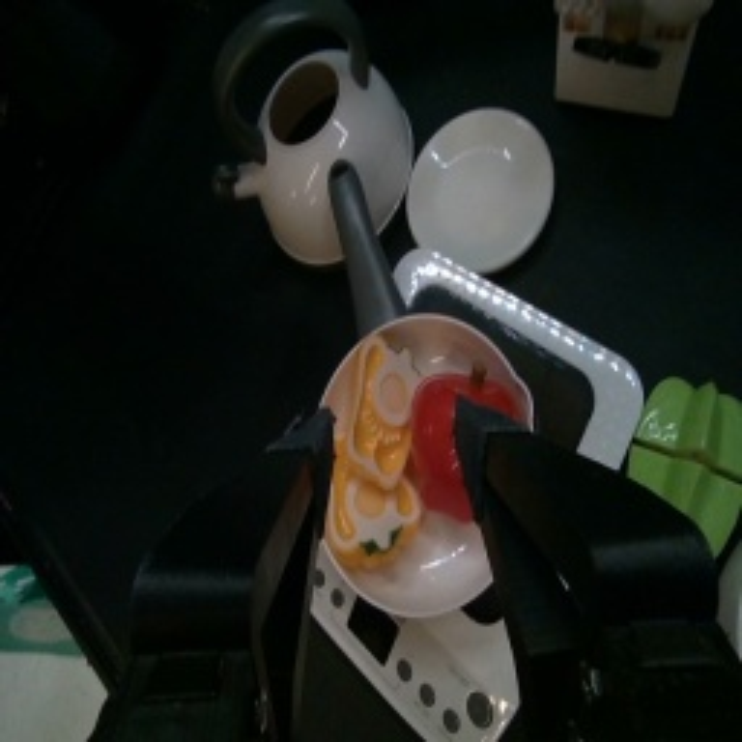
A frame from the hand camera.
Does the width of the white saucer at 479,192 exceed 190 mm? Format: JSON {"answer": false}
